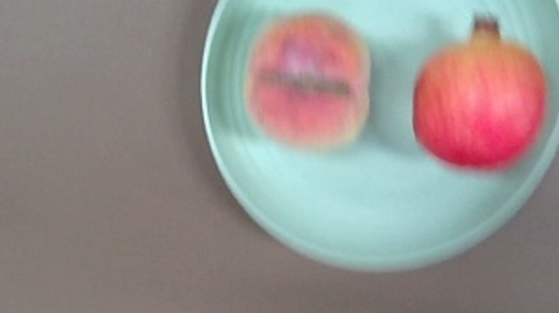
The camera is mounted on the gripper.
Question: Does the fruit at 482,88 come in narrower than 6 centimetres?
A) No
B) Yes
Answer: A)

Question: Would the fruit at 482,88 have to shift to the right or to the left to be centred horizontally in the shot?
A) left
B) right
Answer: A)

